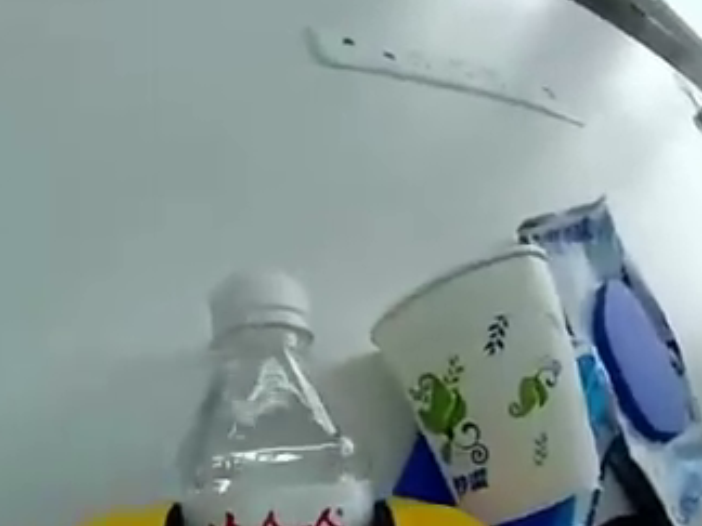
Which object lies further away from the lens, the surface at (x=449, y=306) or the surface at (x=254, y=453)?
The surface at (x=449, y=306).

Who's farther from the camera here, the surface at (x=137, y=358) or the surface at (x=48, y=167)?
The surface at (x=48, y=167).

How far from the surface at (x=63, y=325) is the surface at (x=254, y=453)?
Approx. 10.9 centimetres.

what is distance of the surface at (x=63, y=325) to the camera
Approx. 15.0 centimetres.

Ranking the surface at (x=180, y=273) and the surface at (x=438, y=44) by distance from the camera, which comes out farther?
The surface at (x=438, y=44).

